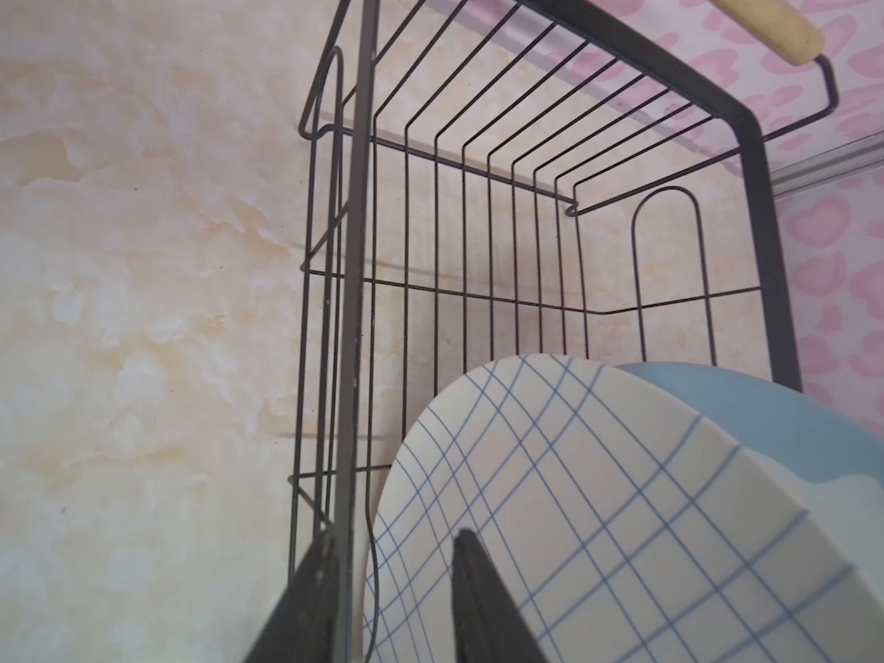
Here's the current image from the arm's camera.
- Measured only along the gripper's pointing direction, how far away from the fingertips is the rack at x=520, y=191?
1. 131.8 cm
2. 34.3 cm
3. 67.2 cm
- 2
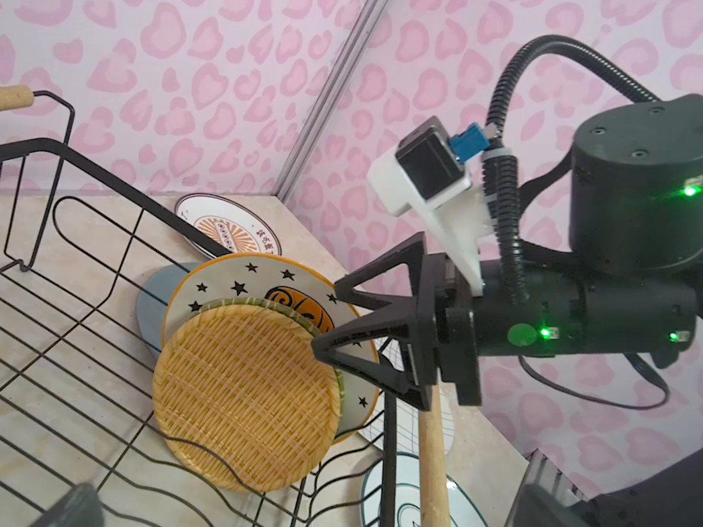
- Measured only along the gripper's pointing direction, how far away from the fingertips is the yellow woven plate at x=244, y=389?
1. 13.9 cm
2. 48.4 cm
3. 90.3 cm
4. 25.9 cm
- 4
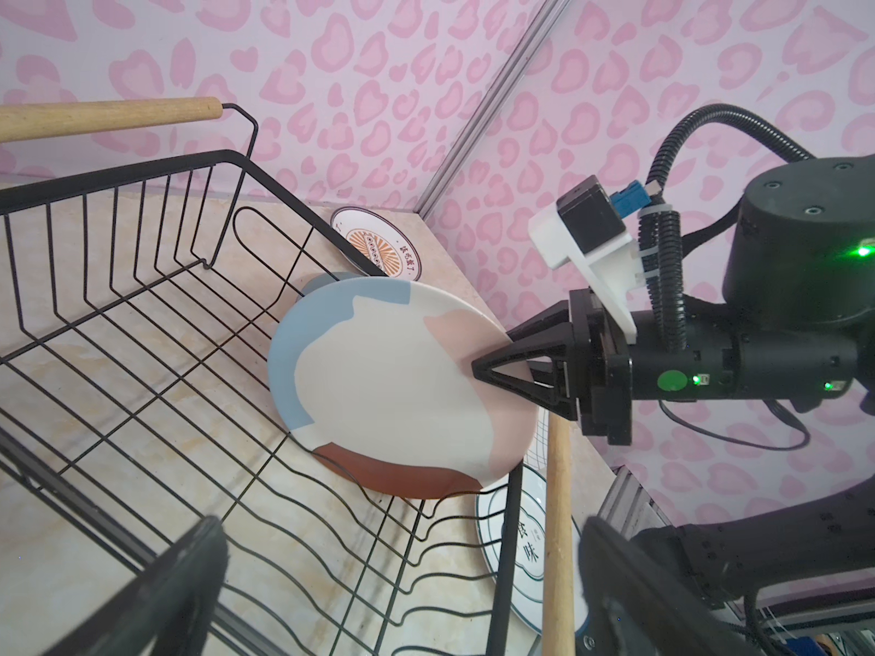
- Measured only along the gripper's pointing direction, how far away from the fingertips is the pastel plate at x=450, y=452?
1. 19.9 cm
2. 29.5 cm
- 1
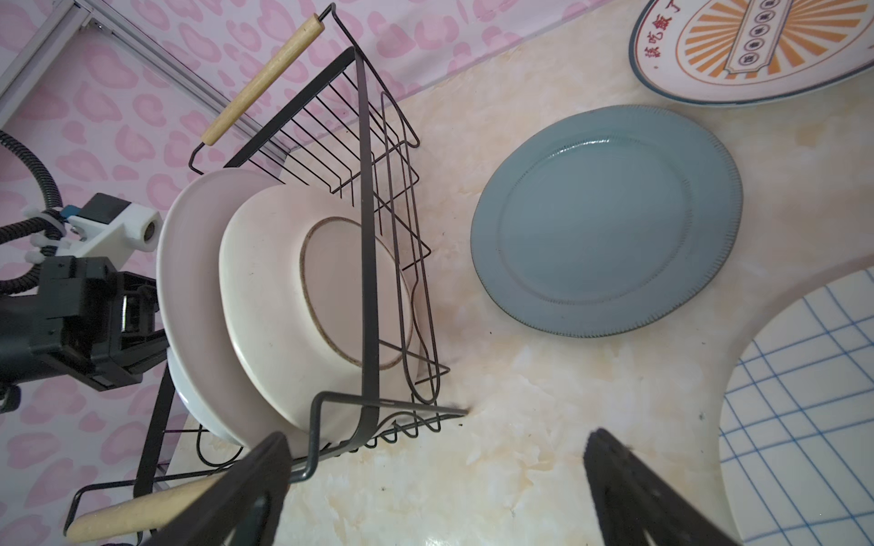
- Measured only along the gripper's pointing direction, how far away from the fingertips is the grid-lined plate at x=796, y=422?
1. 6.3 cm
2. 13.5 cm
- 1
